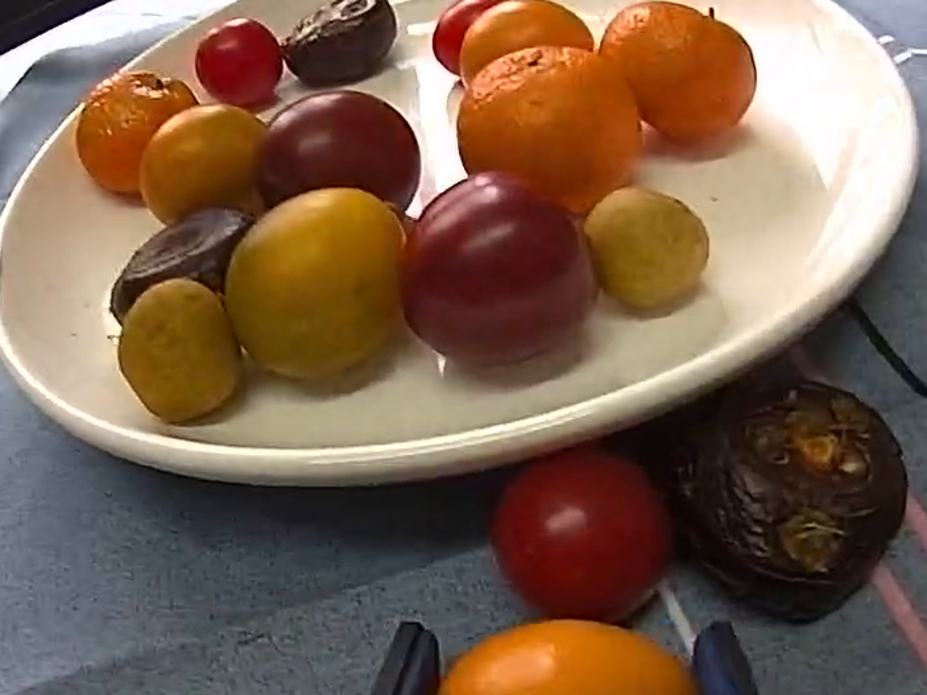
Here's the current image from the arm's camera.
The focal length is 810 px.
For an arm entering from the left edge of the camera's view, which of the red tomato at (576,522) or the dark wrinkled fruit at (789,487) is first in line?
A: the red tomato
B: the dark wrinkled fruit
A: the red tomato
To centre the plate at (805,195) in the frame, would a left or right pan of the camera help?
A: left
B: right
B: right
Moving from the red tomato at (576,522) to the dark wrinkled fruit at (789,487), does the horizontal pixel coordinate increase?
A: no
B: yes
B: yes
